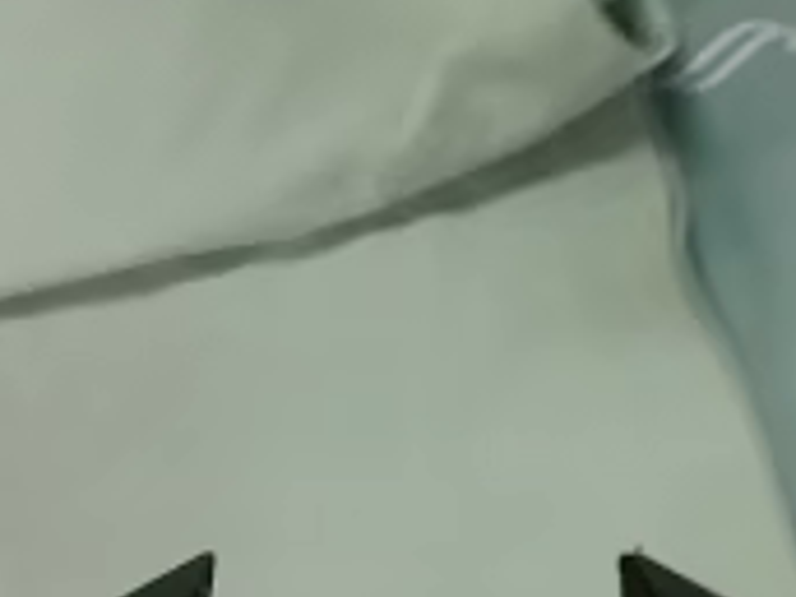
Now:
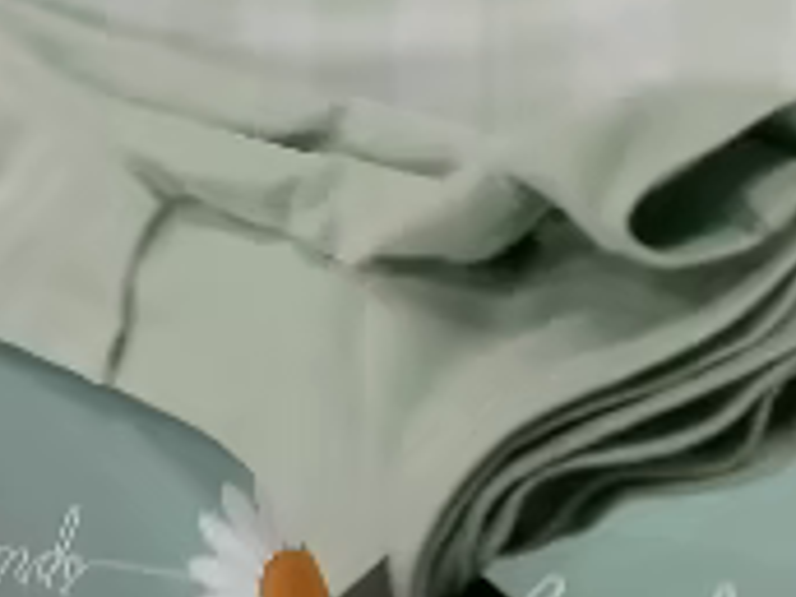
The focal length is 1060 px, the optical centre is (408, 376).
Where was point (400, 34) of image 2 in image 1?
out of view
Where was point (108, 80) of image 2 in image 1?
out of view
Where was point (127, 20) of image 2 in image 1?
out of view
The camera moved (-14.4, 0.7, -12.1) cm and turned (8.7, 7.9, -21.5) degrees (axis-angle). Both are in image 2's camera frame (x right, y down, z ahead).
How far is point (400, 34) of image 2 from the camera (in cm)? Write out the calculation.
Match in image 1: out of view, so can't triangulate
Depth ≈ 44.1 cm
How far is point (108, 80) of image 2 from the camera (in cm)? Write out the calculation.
Match in image 1: out of view, so can't triangulate
Depth ≈ 51.0 cm
